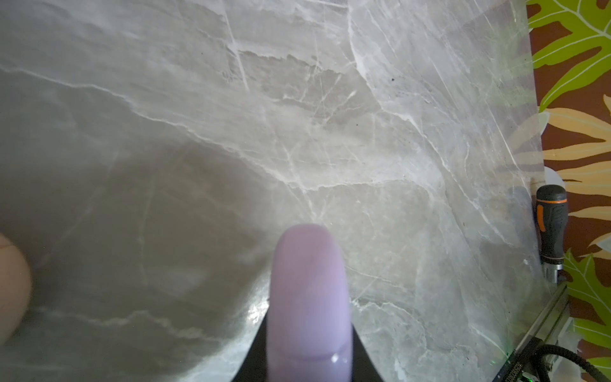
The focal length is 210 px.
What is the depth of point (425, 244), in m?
0.201
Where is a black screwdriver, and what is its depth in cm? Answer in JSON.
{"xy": [552, 207], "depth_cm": 33.3}
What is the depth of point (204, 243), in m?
0.108
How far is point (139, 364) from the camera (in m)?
0.093
